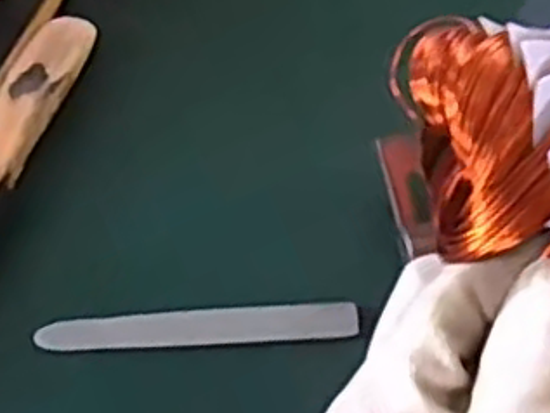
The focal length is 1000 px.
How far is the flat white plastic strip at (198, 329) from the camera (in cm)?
41.5
